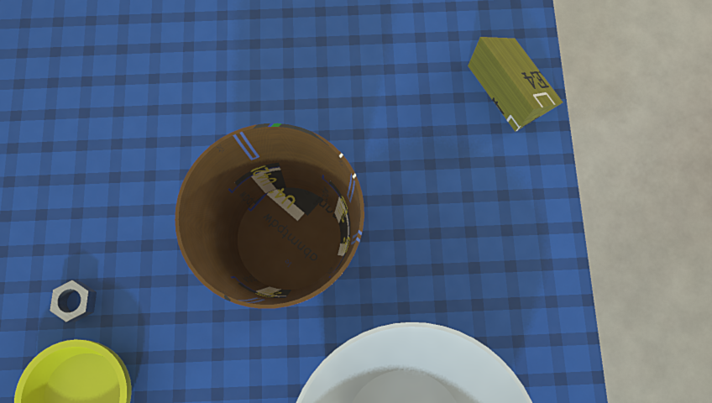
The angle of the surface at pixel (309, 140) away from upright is 4 deg.
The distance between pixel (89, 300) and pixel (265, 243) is 3.9 inches.
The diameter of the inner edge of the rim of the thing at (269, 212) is 3.2 inches.
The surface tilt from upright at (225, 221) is 11 deg.
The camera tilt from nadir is 13 deg.
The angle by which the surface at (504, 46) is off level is 45 deg.
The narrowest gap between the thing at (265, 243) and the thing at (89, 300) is 3.0 inches.
